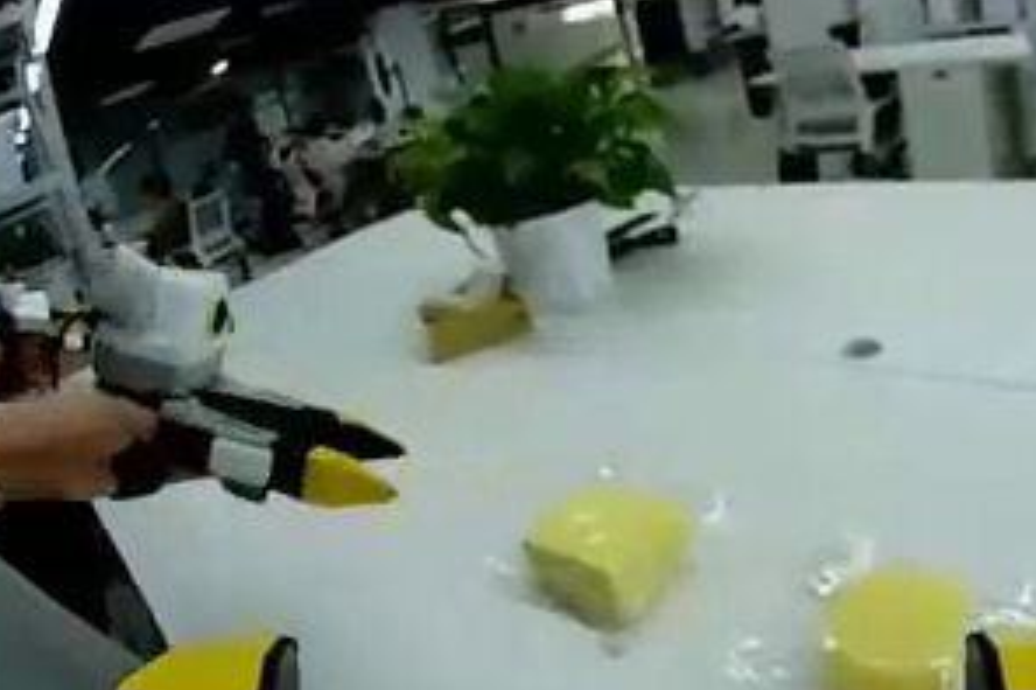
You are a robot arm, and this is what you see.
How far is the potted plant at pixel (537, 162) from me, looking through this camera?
87.3 centimetres.
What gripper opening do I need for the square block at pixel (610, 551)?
9.5 centimetres.
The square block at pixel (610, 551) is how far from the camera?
42.1 centimetres.
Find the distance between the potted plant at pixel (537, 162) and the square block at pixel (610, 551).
56.5 centimetres.
